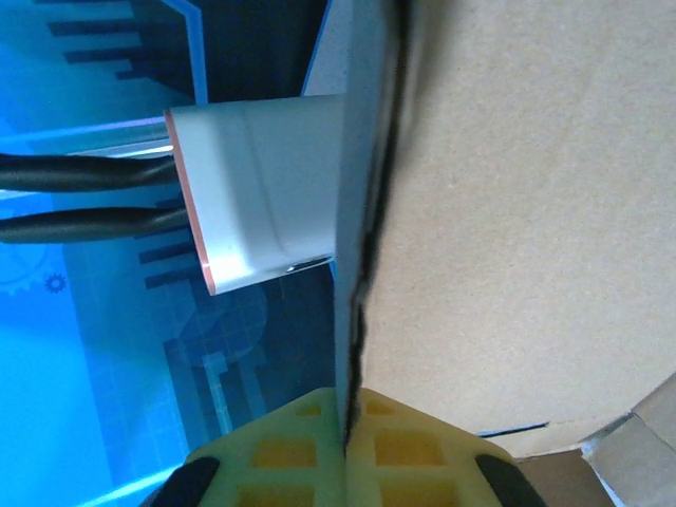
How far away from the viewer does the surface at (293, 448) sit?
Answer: Estimated at 7.3 centimetres.
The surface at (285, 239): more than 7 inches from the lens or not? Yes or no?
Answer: Yes.
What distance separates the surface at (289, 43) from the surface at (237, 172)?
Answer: Somewhere around 36.6 centimetres.
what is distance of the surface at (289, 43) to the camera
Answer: It's 56.1 centimetres away.
